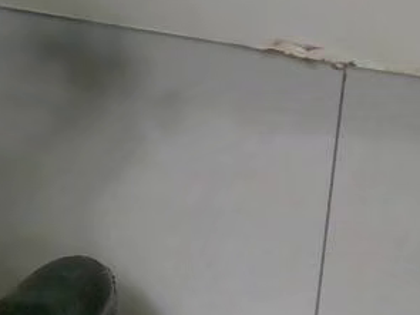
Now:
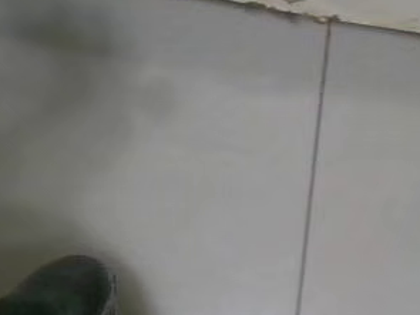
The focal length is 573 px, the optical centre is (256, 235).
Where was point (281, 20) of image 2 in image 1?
[298, 65]
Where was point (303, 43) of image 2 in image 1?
[320, 86]
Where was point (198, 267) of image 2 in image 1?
[215, 303]
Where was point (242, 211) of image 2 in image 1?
[259, 248]
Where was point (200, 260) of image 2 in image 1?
[217, 296]
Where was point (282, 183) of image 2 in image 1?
[298, 221]
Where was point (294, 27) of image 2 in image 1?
[310, 71]
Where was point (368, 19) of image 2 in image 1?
[383, 64]
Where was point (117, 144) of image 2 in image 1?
[138, 182]
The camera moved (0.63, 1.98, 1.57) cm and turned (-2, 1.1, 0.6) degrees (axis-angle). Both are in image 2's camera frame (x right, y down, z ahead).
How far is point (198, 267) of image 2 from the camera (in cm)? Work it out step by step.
Same point in image 1: (215, 303)
Lens distortion: small
Corrected for the turn = (215, 303) rotated by (2, -1.1, -0.6) degrees = (205, 283)
Parallax in y = 283 - 267 = 16 px
Pixels from centre = 283 - 235 = 48 px
Depth = (focal length * move down - pixels from centre * move ahead) / parallax = (573 * 1.98 - 48 * 1.57) / 16 = (1134.54 - 75.36) / 16 = 1059.18 / 16 = 66.2 cm
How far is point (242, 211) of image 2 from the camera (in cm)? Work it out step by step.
Same point in image 1: (259, 248)
Lens distortion: small
Corrected for the turn = (259, 248) rotated by (2, -1.1, -0.6) degrees = (248, 228)
Parallax in y = 228 - 211 = 17 px
Pixels from centre = 228 - 235 = -7 px
Depth = (focal length * move down - pixels from centre * move ahead) / parallax = (573 * 1.98 - (-7) * 1.57) / 17 = (1134.54 - (-10.99)) / 17 = 1145.53 / 17 = 67.4 cm
